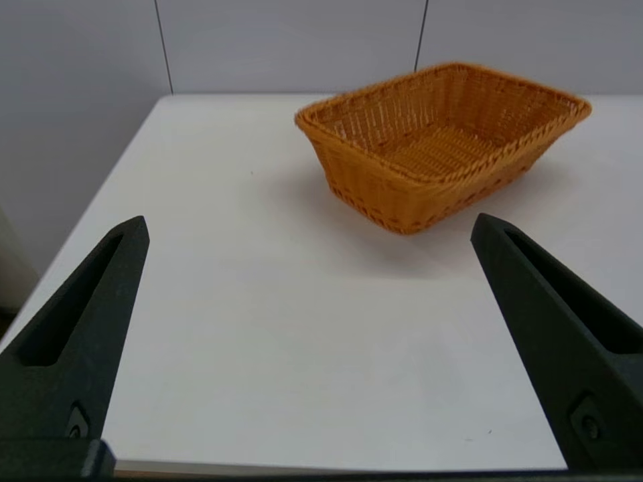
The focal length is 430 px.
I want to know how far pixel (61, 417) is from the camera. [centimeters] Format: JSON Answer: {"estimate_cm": 6.5}
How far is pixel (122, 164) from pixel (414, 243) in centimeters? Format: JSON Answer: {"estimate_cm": 36.6}
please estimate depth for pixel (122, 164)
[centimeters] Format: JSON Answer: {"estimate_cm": 52.6}
